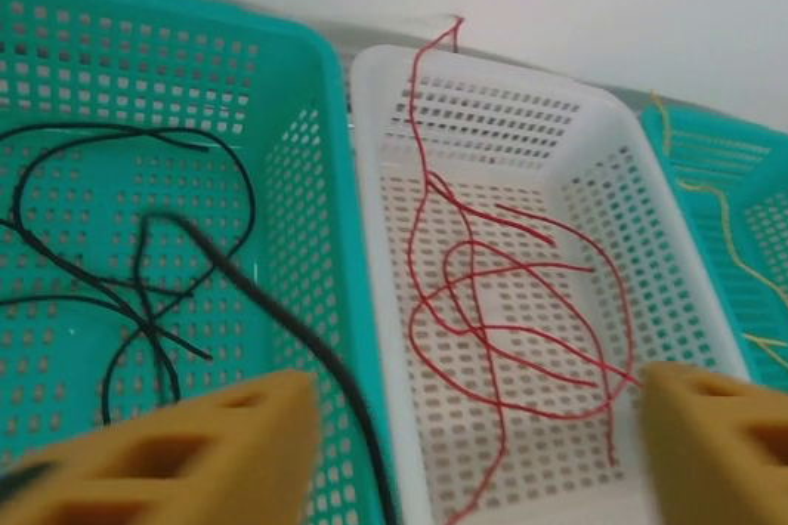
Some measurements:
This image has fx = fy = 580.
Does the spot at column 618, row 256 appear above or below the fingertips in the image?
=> above
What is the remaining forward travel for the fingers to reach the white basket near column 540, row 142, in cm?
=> 42.1 cm
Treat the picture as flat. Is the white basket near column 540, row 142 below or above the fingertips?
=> above
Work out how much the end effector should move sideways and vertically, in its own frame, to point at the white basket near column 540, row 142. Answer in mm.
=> 63 mm right and 130 mm down
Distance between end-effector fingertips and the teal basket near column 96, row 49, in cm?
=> 36.4 cm
